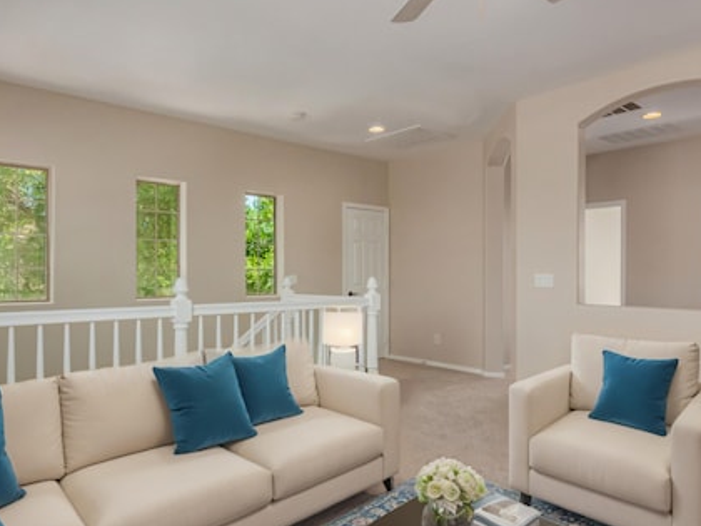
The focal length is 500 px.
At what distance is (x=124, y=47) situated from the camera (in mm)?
3418

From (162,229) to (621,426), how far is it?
4293mm

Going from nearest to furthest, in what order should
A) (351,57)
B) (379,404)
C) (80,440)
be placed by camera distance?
(80,440), (379,404), (351,57)

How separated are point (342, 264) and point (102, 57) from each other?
3.74m

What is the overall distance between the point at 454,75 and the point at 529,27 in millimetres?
857

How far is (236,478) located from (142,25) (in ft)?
9.04

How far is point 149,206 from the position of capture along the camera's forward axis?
4.94 metres

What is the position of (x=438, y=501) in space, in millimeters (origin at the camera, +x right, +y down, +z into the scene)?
(267, 731, 1535)

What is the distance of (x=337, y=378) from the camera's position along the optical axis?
298 centimetres

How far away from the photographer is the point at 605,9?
2996mm

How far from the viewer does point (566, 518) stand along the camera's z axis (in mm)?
2534

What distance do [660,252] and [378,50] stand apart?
14.6 ft

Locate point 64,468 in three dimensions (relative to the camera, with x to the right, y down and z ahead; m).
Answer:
(-1.22, 0.87, 2.10)

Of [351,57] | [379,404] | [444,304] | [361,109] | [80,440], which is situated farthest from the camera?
[444,304]

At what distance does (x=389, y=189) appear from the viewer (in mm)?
7135

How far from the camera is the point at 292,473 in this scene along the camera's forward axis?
7.32ft

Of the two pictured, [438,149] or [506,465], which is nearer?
[506,465]

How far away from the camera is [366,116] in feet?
16.5

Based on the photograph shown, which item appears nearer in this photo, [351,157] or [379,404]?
[379,404]

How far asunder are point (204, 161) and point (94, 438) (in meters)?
3.60

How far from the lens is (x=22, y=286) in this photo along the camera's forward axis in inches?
165

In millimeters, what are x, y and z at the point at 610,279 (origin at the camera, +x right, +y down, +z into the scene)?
(3476, 220, 6743)

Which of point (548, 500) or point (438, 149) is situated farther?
point (438, 149)
